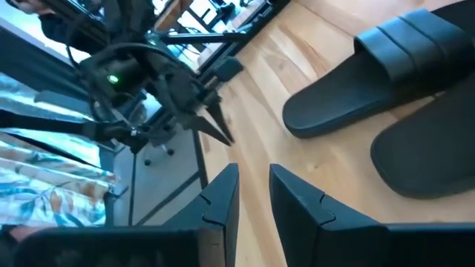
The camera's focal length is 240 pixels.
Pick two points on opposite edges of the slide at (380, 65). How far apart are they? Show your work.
Real span ≈ 10.0 cm
Endpoints: (368, 30), (395, 106)
Span in pixels = √((395 - 368)² + (106 - 30)²) = 81 px
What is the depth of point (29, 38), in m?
2.696
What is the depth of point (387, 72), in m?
0.260
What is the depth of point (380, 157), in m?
0.264
